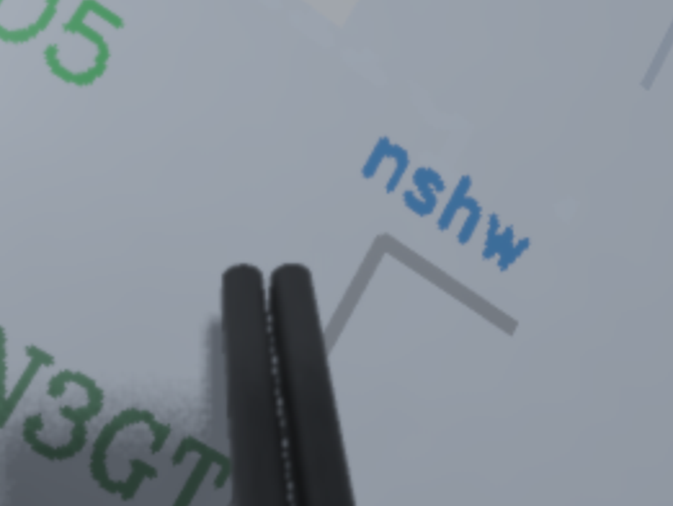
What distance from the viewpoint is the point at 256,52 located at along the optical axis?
5.22 inches

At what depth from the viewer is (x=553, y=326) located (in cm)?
16.3

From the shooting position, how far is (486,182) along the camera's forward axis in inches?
6.08

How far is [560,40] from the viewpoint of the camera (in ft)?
0.526

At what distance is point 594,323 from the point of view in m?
0.167

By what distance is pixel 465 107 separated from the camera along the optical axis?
0.152 metres

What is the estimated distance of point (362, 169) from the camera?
0.143 meters

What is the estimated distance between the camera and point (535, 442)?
0.162m

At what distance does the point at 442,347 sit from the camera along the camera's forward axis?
152 mm
